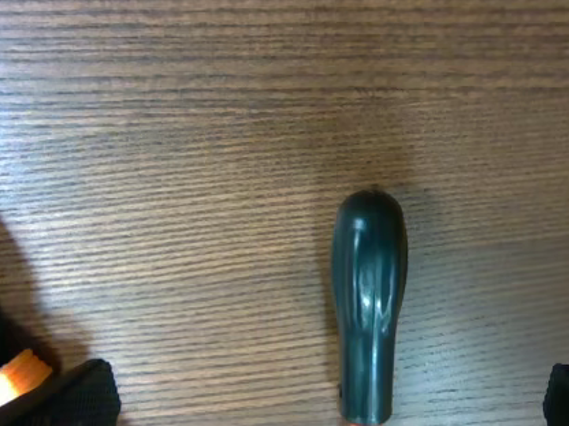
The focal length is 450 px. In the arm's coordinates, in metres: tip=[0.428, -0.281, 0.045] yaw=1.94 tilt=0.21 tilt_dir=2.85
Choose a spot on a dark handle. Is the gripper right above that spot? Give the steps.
Dark handle: pixel (368, 253)
Going straight down, the gripper lands at: (310, 283)
Offset right in the image ≈ 0.015 m
Offset up in the image ≈ 0.017 m
Image right, in the arm's axes = (cos(yaw), sin(yaw)) = (cos(1.94), sin(1.94)) = (-0.361, 0.933)
Image up, in the arm's axes = (-sin(yaw), cos(yaw)) = (-0.933, -0.361)
Move = offset right * image right + offset up * image up = 0.015 * (-0.361, 0.933) + 0.017 * (-0.933, -0.361) = (-0.021, 0.008) m
New position = tip + move = (0.428, -0.281) + (-0.021, 0.008) = (0.407, -0.273) m
Length of the move = sqrt((-0.021)^2 + 0.008^2) = 0.022 m
Lined up (within 0.02 m)? 0.022 >= 0.02, so no
